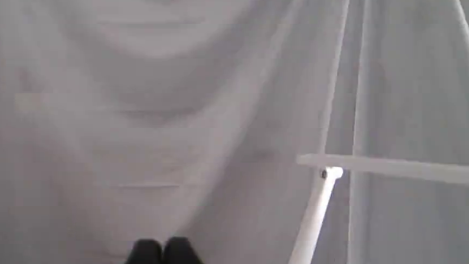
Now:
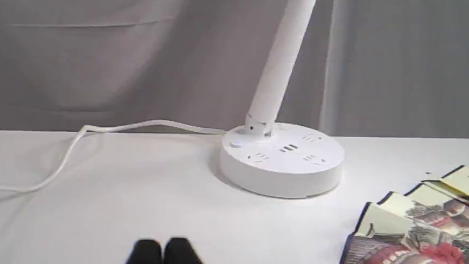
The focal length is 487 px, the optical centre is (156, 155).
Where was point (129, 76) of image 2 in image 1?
[175, 228]
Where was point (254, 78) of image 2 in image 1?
[286, 236]
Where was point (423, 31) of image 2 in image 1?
[436, 206]
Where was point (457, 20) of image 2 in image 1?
[465, 198]
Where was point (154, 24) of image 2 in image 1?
[198, 186]
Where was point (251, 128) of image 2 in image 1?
out of view
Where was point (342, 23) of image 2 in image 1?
[362, 196]
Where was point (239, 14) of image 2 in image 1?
[271, 182]
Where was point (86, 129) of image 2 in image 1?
out of view
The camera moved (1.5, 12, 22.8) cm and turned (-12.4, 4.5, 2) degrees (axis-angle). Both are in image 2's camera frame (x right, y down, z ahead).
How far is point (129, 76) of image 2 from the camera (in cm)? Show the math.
In image 1: (175, 228)
Lens distortion: small
Without the rotation = (175, 228) rotated by (12.4, -4.5, -2) degrees = (137, 122)
Shift in y = 122 - 76 = 46 px
Pixels from centre = 122 - 155 = -33 px
Depth = (focal length × move down - pixels from centre × move ahead) / shift = (487 × 12 - (-33) × 22.8) / 46 = (5844 - (-752.4)) / 46 = 6596.4 / 46 = 143.4 cm
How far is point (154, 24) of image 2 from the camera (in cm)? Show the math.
In image 1: (198, 186)
Lens distortion: small
Without the rotation = (198, 186) rotated by (12.4, -4.5, -2) degrees = (159, 79)
Shift in y = 79 - 24 = 55 px
Pixels from centre = 79 - 155 = -76 px
Depth = (focal length × move down - pixels from centre × move ahead) / shift = (487 × 12 - (-76) × 22.8) / 55 = (5844 - (-1732.8)) / 55 = 7576.8 / 55 = 137.8 cm
